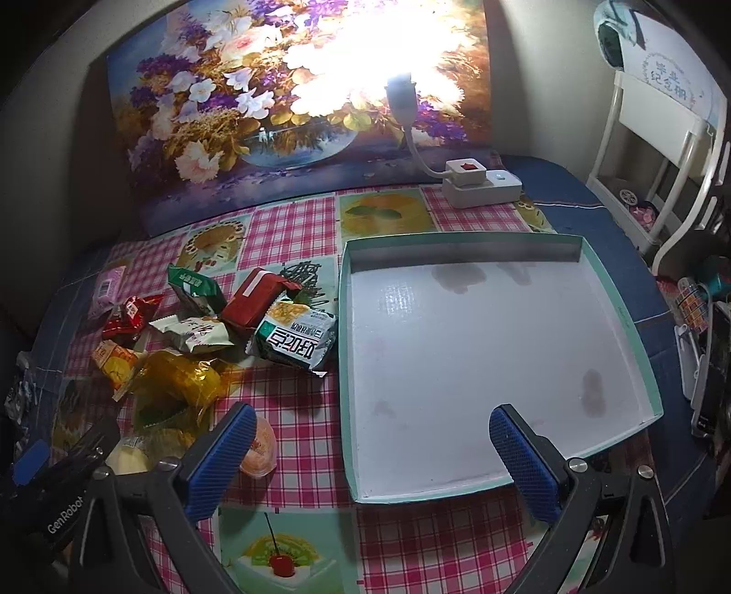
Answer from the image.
I want to know how far point (267,166) is from the camera. Roughly is fine.
34 centimeters
I want to know how far point (369,121) is from the camera. Roughly is fine.
31 centimeters
Given point (229,205) and point (473,127), return the one closer to the camera.
point (473,127)
what is distance of point (208,135) to the camera
Roughly is fine.
29 centimeters
In this picture, how far from the camera is point (542,304)? Roughly is fine.
25 centimeters
What's the distance to point (183,300) from the camera position? Roughly is fine.
27 centimeters
